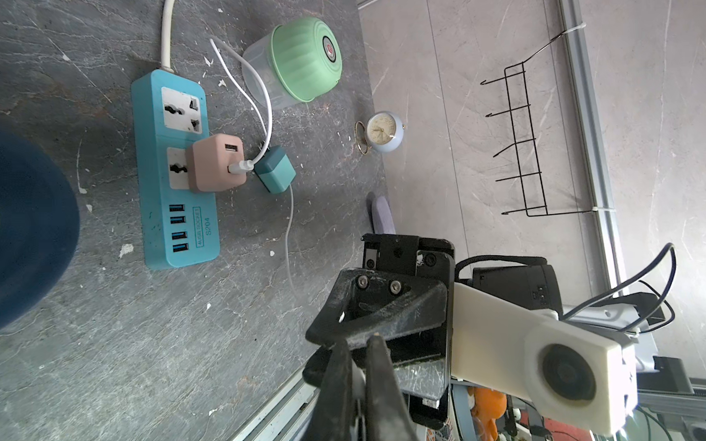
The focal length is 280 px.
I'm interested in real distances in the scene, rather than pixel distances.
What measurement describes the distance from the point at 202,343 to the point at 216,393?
49 millimetres

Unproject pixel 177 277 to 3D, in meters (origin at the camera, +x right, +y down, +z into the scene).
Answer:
(-0.159, 0.048, 0.266)

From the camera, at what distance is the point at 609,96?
22.42 inches

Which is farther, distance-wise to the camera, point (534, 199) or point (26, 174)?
point (534, 199)

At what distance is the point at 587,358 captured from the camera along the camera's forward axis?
0.362 ft

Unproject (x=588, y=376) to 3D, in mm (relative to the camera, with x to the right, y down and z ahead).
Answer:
(90, 56, 110)

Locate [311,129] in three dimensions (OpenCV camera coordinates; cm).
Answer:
(-7.1, -14.9, 47.7)

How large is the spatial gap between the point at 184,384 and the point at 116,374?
0.06 metres

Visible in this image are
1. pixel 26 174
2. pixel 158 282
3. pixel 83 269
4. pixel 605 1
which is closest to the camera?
pixel 26 174

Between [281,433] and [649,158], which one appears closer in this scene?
[281,433]

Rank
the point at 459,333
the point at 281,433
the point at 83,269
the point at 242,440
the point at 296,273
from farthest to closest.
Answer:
the point at 296,273, the point at 242,440, the point at 83,269, the point at 459,333, the point at 281,433

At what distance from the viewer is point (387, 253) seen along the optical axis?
0.18 meters

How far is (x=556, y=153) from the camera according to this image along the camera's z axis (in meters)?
0.63

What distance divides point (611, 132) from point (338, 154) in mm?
589

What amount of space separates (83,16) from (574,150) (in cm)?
81.9

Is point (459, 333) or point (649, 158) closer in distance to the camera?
point (459, 333)

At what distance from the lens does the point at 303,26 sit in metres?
0.30

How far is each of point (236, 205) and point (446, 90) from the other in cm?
62.8

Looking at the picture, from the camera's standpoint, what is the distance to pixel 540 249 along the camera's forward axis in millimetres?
677

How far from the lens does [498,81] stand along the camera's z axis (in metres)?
0.66

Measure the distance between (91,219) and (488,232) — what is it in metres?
0.75

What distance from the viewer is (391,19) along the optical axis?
75.6 cm

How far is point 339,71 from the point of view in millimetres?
349
